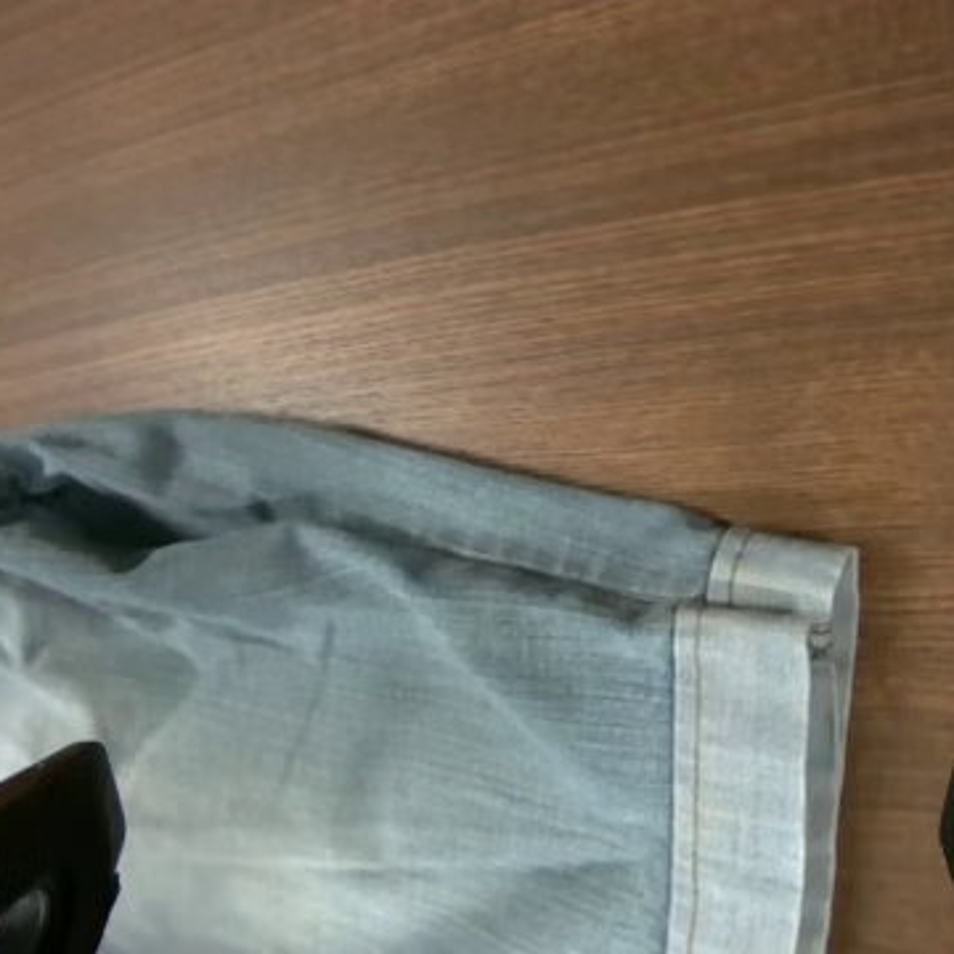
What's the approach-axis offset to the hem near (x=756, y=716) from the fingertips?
Approximately 10.0 centimetres.
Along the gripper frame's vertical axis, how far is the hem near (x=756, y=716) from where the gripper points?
The up/down move of the end effector in its own frame that lines it up with the hem near (x=756, y=716) is 7.5 centimetres down.
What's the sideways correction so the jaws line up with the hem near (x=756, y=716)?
For the hem near (x=756, y=716): 5.1 centimetres to the right.
